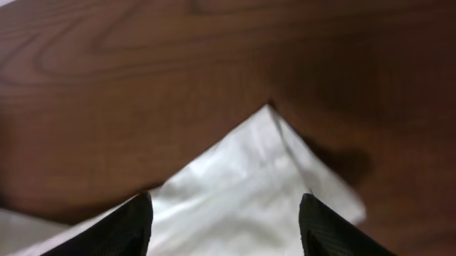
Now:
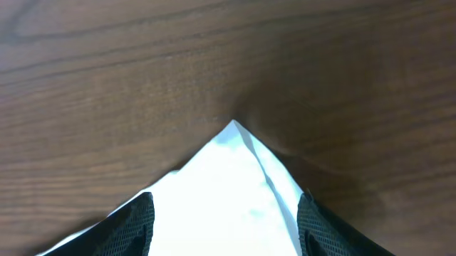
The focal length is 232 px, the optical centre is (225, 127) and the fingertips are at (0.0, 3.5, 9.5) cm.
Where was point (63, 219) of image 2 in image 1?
[130, 184]
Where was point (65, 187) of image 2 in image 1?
[133, 160]
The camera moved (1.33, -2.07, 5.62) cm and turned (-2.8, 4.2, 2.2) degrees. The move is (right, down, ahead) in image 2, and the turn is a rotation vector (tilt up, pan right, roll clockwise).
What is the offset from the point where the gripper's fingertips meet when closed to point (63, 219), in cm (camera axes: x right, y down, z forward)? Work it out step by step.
Match in image 1: (130, 184)
Lens distortion: small
Corrected for the turn = (130, 184) rotated by (2.8, -4.2, -2.2) degrees = (113, 178)
Parallax in x = 113 − 63 = 50 px
Pixels from centre = 113 − 225 = -112 px
Depth = (focal length × move right − pixels from centre × move ahead) / parallax = (232 × 1.33 − (-112) × 5.62) / 50 = (308.56 − (-629.44)) / 50 = 938 / 50 = 18.8 cm
Right of the camera ≈ -13.4 cm
Down from the camera ≈ 7.6 cm
Offset = (right, down, depth) − fingertips = (-13.4, 7.6, 18.8) − (0.0, 3.5, 9.5) = (-13.4, 4.1, 9.3) cm
Would the fingertips close on that exact spot? no
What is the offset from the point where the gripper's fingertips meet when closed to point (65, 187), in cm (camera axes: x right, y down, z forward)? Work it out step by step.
Match in image 1: (133, 160)
Lens distortion: small
Corrected for the turn = (133, 160) rotated by (2.8, -4.2, -2.2) degrees = (115, 153)
Parallax in x = 115 − 65 = 50 px
Pixels from centre = 115 − 225 = -110 px
Depth = (focal length × move right − pixels from centre × move ahead) / parallax = (232 × 1.33 − (-110) × 5.62) / 50 = (308.56 − (-618.2)) / 50 = 926.76 / 50 = 18.5 cm
Right of the camera ≈ -12.9 cm
Down from the camera ≈ 4.9 cm
Offset = (right, down, depth) − fingertips = (-12.9, 4.9, 18.5) − (0.0, 3.5, 9.5) = (-12.9, 1.4, 9.0) cm
Would the fingertips close on that exact spot? no
